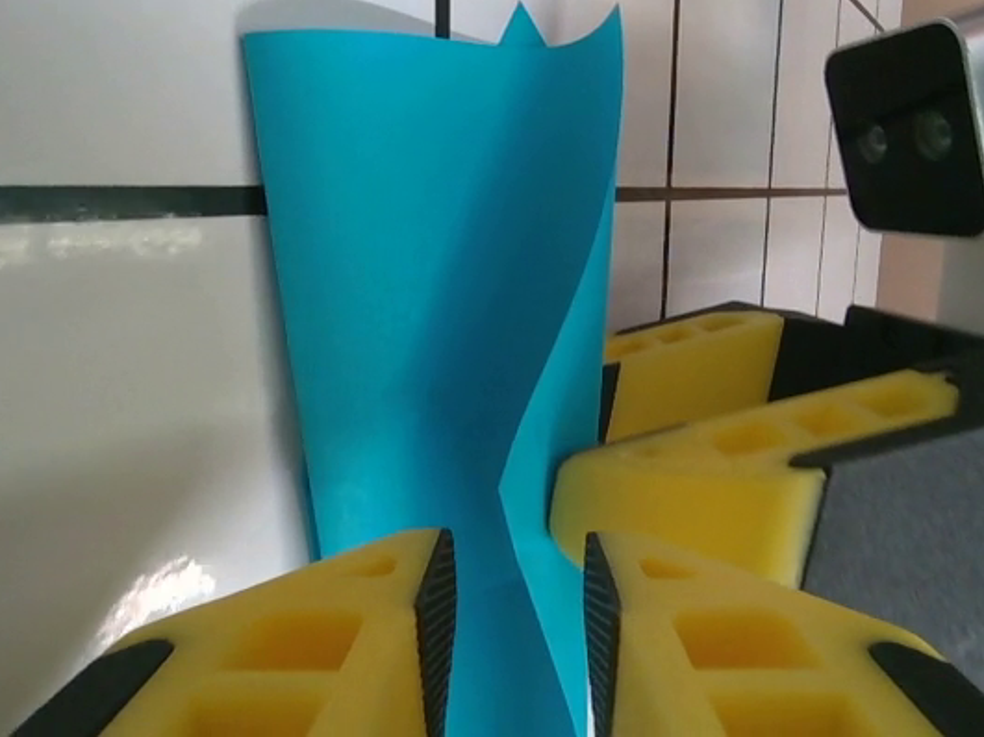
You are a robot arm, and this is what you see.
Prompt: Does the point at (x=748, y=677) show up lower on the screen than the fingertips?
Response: yes

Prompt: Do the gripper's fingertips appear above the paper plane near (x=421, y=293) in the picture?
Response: no

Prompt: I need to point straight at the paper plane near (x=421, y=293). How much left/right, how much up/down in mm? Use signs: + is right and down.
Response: [-16, -19]

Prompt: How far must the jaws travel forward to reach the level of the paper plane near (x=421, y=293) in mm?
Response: 39

